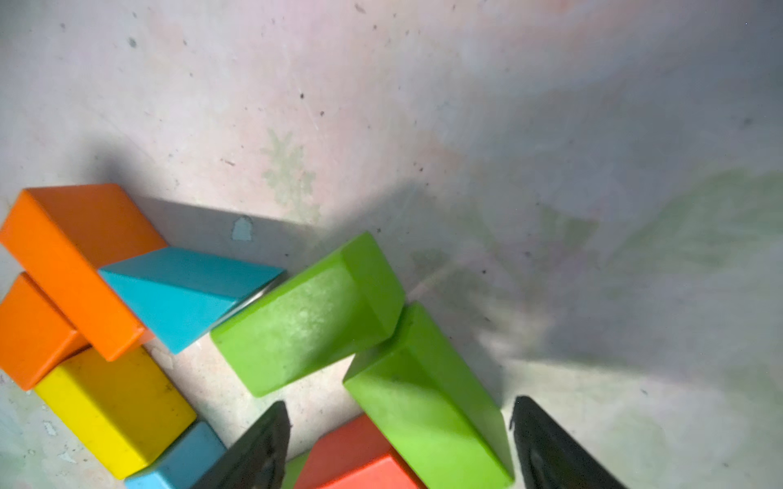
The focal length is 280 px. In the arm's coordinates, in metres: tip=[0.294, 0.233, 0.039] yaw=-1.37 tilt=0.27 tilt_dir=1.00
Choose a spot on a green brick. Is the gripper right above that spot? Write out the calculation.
Green brick: pixel (424, 407)
Where the gripper would land: (394, 406)
Error right in the image ≈ 0.011 m
Error up in the image ≈ 0.004 m
Image right, in the arm's axes = (cos(yaw), sin(yaw)) = (cos(-1.37), sin(-1.37)) = (0.199, -0.980)
Image up, in the arm's axes = (-sin(yaw), cos(yaw)) = (0.980, 0.199)
Move = error right × image right + error up × image up = 0.011 × (0.199, -0.980) + 0.004 × (0.980, 0.199) = (0.006, -0.010) m
New position = tip + move = (0.294, 0.233) + (0.006, -0.010) = (0.300, 0.223) m
Length of the move = √(0.006² + (-0.010)²) = 0.012 m
Lined up (within 0.02 m)? 0.012 < 0.02, so yes
